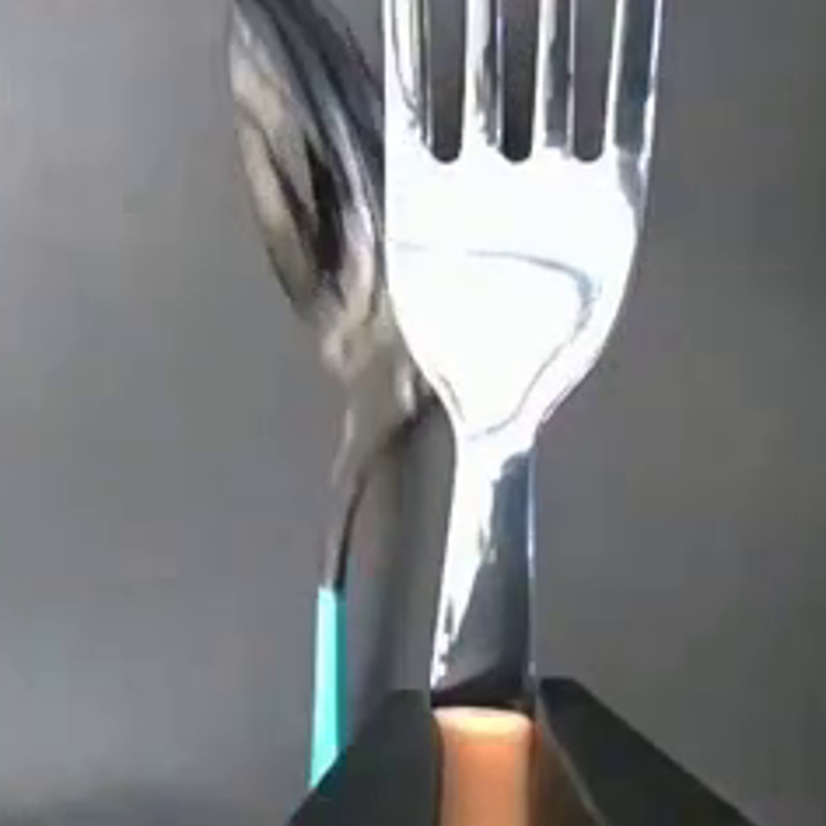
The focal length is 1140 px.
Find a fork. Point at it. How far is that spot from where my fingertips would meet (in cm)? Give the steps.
Where the fingertips would meet: at (457, 734), depth ≈ 10.9 cm
Fork: at (512, 232), depth ≈ 10.1 cm
Ahead = object depth - fingertip depth = 10.1 - 10.9 = -0.8 cm
Right of the fingertips ≈ 0.4 cm
Down from the fingertips ≈ -4.6 cm
Distance = √(ahead² + right² + down²) = √((-0.8)² + 0.4² + (-4.6)²) = 4.7 cm
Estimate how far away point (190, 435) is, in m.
0.230
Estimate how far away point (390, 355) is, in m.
0.174
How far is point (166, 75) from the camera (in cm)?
21.2
